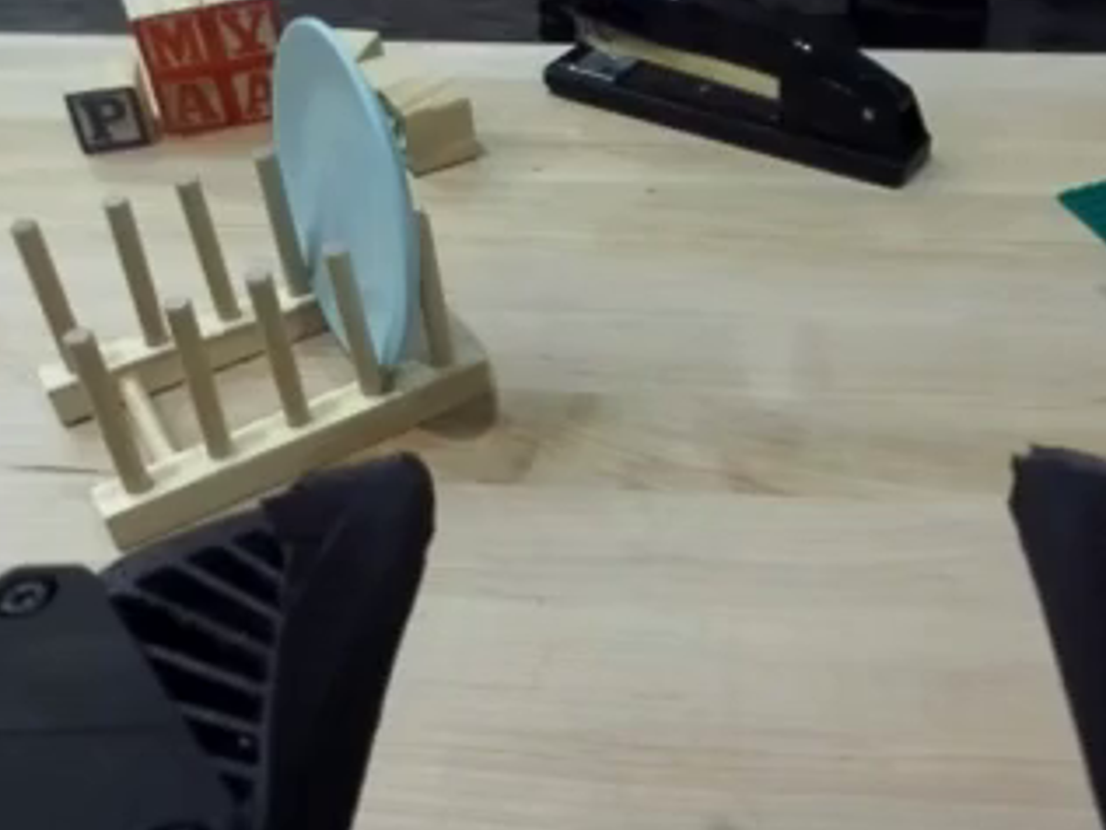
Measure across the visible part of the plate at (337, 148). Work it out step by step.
True size ≈ 10.9 cm
Opposite edges: (305, 17), (391, 364)
Size in pixels = √((391 − 305)² + (364 − 17)²) = 357 px
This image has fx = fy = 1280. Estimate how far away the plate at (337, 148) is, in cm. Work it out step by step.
Distance = focal length × true size / size in pixels = 1280 × 10.9 / 357 = 39.1 cm
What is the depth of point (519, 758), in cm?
32.9
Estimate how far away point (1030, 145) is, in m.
0.562
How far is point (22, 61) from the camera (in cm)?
63.4
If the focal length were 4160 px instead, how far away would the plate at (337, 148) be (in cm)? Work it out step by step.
Distance = focal length × true size / size in pixels = 4160 × 10.9 / 357 = 127.0 cm
